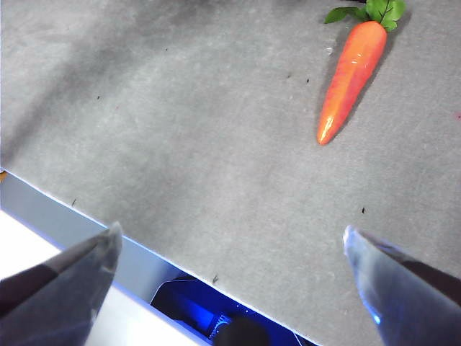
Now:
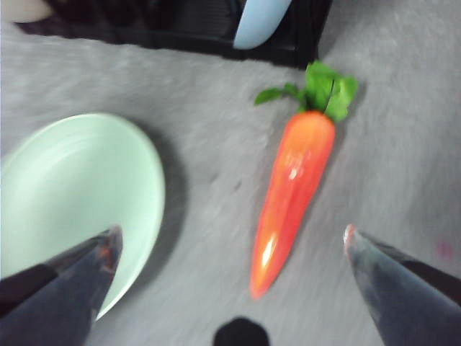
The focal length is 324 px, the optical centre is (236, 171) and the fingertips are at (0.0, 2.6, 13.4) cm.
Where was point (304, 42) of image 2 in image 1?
out of view
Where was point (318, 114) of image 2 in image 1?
[375, 23]
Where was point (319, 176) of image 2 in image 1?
[372, 67]
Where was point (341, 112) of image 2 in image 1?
[392, 25]
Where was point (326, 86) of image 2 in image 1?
[382, 6]
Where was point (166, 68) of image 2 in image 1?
[251, 2]
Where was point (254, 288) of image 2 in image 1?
[320, 138]
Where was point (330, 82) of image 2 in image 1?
[386, 3]
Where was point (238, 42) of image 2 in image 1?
out of view
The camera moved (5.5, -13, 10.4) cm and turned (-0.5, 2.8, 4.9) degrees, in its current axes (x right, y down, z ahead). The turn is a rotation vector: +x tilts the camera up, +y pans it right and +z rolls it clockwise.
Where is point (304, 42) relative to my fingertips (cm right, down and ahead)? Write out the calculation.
In image 1: out of view, so can't triangulate
Estimated depth ≈ 27.8 cm
Right of the camera = (x - centre x) · depth / focal length = (304 - 236) · 27.8 / 324 = 5.8 cm
Down from the camera = (y - centre y) · depth / focal length = (42 - 171) · 27.8 / 324 = -11.1 cm
Offset = (right, down, depth) - fingertips = (5.8, -11.1, 27.8) - (0.0, 2.6, 13.4) = (5.8, -13.7, 14.4) cm
Is that point where the fingertips would close? no
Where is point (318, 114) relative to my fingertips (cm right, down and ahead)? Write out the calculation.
In image 1: (375, 23)
Lens distortion: small
With the camera's turn undone = (375, 23) rotated by (0.5, -2.8, -4.9) degrees = (344, 12)
Disparity in y = 12 - 114 = -102 px
Pixels from centre = 12 - 171 = -159 px
Depth = (focal length · move down - pixels from centre · move ahead) / disparity = (324 · (-13) - (-159) · 10.4) / (-102) = (-4212 - (-1653.6)) / (-102) = -2558.4 / (-102) = 25.1 cm
Right of the camera = (x - centre x) · depth / focal length = (318 - 236) · 25.1 / 324 = 6.4 cm
Down from the camera = (y - centre y) · depth / focal length = (114 - 171) · 25.1 / 324 = -4.4 cm
Offset = (right, down, depth) - fingertips = (6.4, -4.4, 25.1) - (0.0, 2.6, 13.4) = (6.4, -7.0, 11.7) cm
Is that point where the fingertips would close? no
